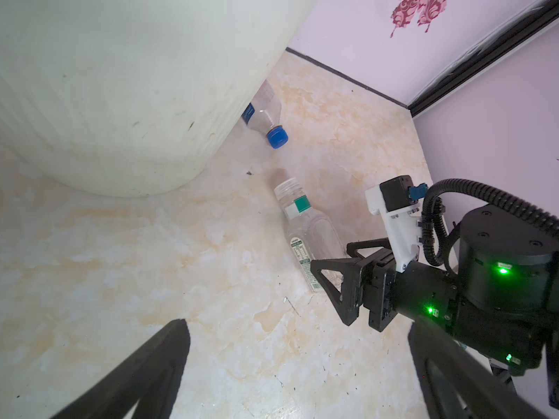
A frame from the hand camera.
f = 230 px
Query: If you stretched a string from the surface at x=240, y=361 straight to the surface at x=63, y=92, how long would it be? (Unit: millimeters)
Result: 279 mm.
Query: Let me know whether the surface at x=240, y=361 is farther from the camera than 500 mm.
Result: No.
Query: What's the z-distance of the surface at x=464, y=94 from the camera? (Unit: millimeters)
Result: 636 mm.
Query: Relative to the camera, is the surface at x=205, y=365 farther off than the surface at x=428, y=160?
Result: No.
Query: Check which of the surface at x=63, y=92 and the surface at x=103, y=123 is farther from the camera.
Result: The surface at x=103, y=123.
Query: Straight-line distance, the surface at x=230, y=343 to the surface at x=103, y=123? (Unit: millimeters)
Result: 243 mm.
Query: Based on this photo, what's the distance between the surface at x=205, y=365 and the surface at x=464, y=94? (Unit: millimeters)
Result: 869 mm.
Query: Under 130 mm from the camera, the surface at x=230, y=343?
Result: No.
